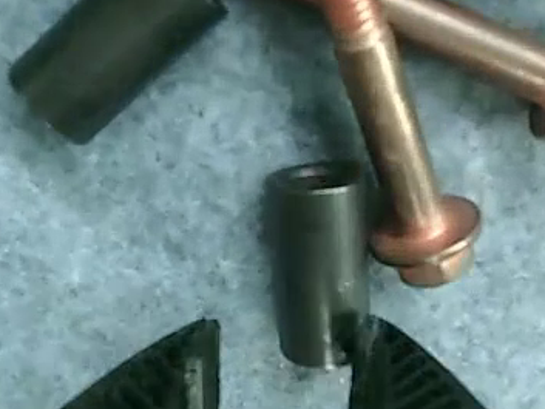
the point at <94, 287> camera range = 5.4 inches
more remote of the point at <47, 99> and the point at <269, 219> = the point at <269, 219>
the point at <145, 156> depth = 5.1 inches
more remote of the point at <496, 332> and the point at <500, 68> = the point at <496, 332>
3D distance between the point at <145, 156> and the point at <94, 287> = 1.1 inches
